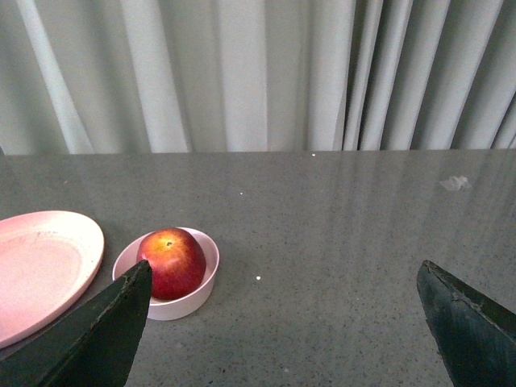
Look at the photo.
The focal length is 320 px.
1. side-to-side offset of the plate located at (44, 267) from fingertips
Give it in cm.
29.2 cm left
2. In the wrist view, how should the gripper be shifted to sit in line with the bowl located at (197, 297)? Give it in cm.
7.6 cm left, then 20.5 cm down
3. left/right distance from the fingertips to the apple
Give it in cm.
10.1 cm left
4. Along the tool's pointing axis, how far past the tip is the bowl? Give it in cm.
approximately 17.6 cm
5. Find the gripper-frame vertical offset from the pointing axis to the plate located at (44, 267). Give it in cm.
22.2 cm down
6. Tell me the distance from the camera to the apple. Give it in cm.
approximately 34.2 cm
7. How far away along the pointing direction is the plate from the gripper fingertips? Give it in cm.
approximately 24.2 cm
